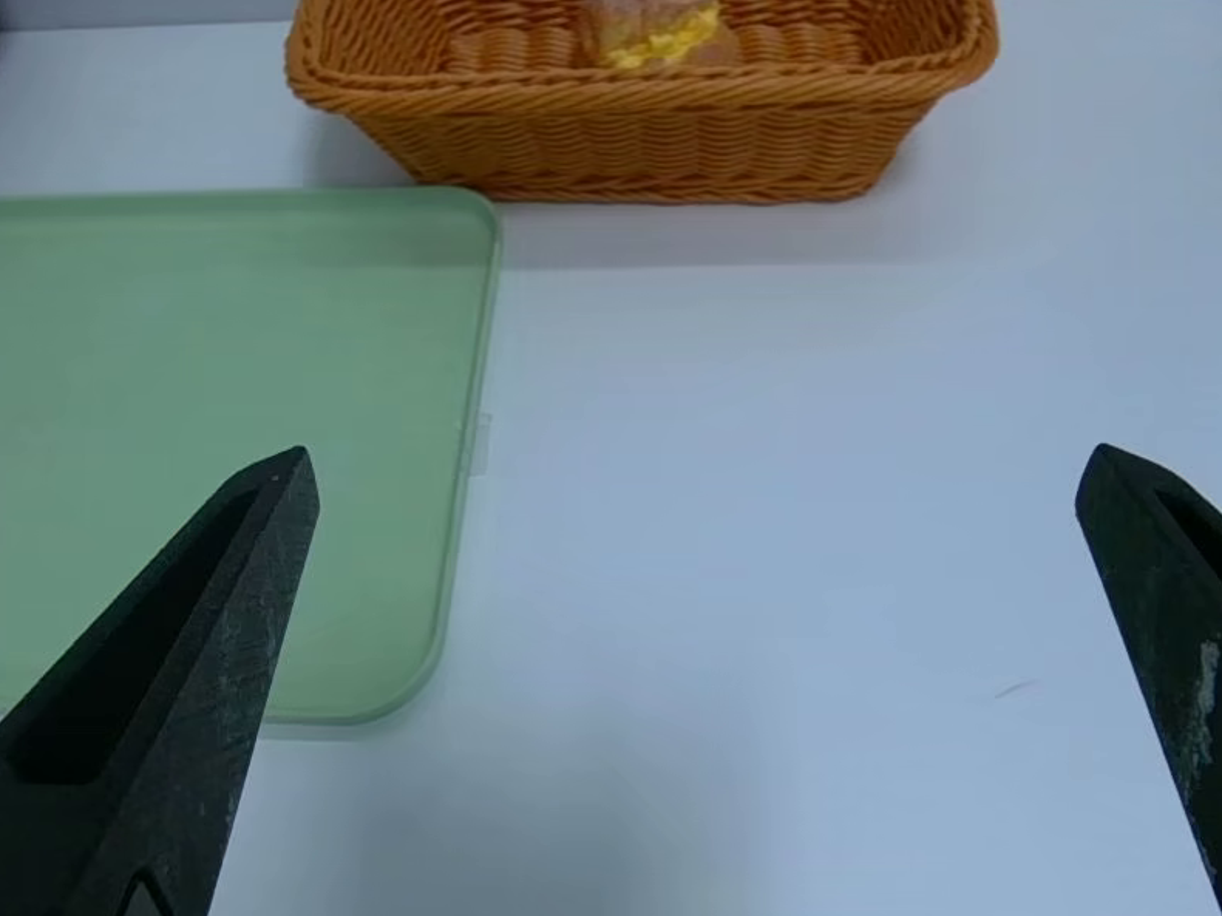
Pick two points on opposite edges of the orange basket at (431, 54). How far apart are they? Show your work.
Real size ≈ 27.0 cm
Edge pixels: (289, 81), (972, 81)
Size in pixels = 972 − 289 = 683 px
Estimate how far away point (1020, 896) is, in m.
0.309
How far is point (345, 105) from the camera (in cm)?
40.0
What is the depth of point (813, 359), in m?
0.423
